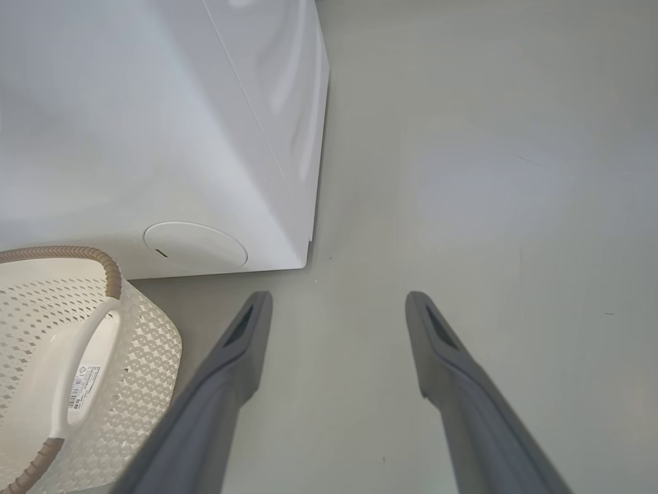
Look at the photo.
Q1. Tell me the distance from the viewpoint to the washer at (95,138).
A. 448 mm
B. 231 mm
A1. B

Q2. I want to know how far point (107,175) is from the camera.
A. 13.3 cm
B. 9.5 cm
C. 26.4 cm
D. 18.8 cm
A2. C

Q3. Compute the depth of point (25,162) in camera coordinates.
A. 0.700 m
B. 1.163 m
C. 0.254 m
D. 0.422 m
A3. C

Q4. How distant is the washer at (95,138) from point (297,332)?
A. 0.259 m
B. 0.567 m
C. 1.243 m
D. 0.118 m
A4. A

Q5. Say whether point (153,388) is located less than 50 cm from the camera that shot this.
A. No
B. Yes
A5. B

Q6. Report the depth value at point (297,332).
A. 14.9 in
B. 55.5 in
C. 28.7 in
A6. A

